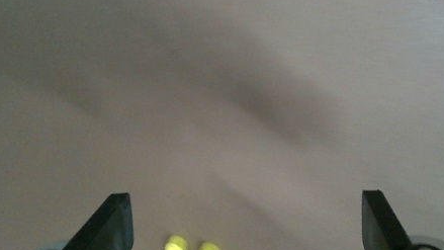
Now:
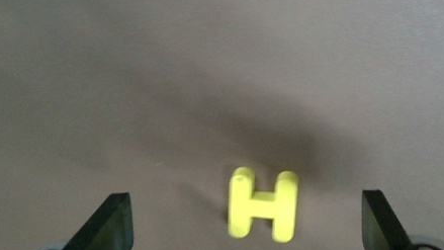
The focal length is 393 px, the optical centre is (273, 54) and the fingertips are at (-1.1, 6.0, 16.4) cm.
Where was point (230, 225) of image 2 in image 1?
out of view
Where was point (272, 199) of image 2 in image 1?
out of view
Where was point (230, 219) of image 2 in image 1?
out of view
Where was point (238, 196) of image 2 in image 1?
out of view
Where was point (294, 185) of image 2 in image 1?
out of view
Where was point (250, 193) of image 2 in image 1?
out of view
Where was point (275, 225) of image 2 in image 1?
out of view
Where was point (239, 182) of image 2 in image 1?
[172, 249]
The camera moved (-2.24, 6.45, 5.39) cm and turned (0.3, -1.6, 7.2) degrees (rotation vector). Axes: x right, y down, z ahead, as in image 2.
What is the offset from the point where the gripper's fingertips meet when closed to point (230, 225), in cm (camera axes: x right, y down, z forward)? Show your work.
Match in image 1: out of view, so can't triangulate
Estimated depth ~ 17.8 cm
Right of the camera = (x - centre x) * depth / focal length = (230 - 273) * 17.8 / 393 = -1.9 cm
Down from the camera = (y - centre y) * depth / focal length = (225 - 54) * 17.8 / 393 = 7.7 cm
From the fingertips = (right, down, depth) - fingertips = (-1.9, 7.7, 17.8) - (-1.1, 6.0, 16.4) = (-0.8, 1.7, 1.4) cm
Between the fingers? no
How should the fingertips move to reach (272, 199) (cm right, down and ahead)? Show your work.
Match in image 1: out of view, so can't triangulate
Estimated depth ~ 17.5 cm
Right of the camera = (x - centre x) * depth / focal length = (272 - 273) * 17.5 / 393 = 0.0 cm
Down from the camera = (y - centre y) * depth / focal length = (199 - 54) * 17.5 / 393 = 6.5 cm
From the fingertips = (right, down, depth) - fingertips = (0.0, 6.5, 17.5) - (-1.1, 6.0, 16.4) = (1.1, 0.5, 1.1) cm
Between the fingers? maybe
